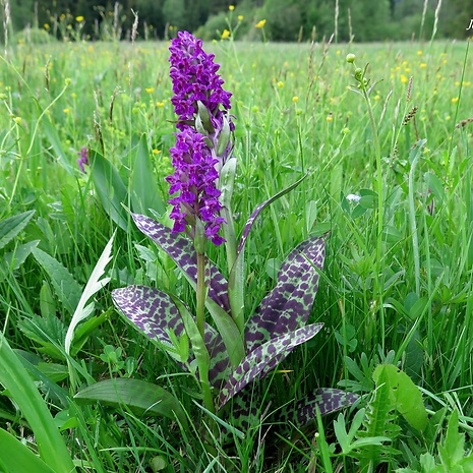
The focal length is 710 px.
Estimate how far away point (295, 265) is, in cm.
43.4
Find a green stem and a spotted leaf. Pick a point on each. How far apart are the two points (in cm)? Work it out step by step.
Green stem: pixel (378, 203), depth: about 42.5 cm
Spotted leaf: pixel (288, 295), depth: about 43.2 cm
Gap in the image plane: about 7.7 cm
Depth gap = 43.2 - 42.5 = 0.7 cm
Distance = sqrt(gap in the image plane^2 + depth gap^2) = sqrt(7.7^2 + 0.7^2) = 7.7 cm
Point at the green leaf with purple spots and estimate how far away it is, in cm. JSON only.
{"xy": [240, 261], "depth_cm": 39.9}
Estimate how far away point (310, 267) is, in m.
0.43
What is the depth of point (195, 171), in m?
0.38
